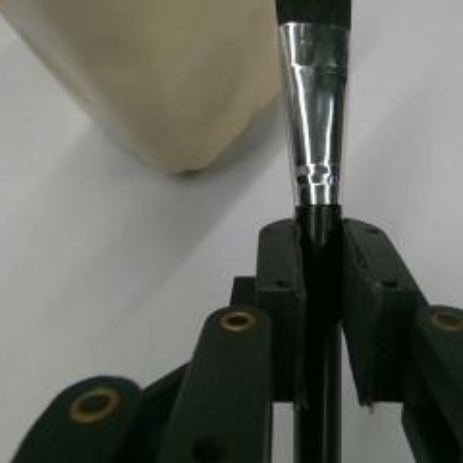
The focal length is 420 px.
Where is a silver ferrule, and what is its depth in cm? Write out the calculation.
Position in the image: (313, 43)
Edges: (286, 114), (344, 114)
Size in the image = 344 − 286 = 58 px
Actual size ≈ 1.2 cm
Distance = focal length × actual size ÷ size in the image = 420 × 1.2 ÷ 58 = 8.7 cm
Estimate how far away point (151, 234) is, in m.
0.186
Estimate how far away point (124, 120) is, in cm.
15.6
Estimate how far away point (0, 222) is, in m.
0.199
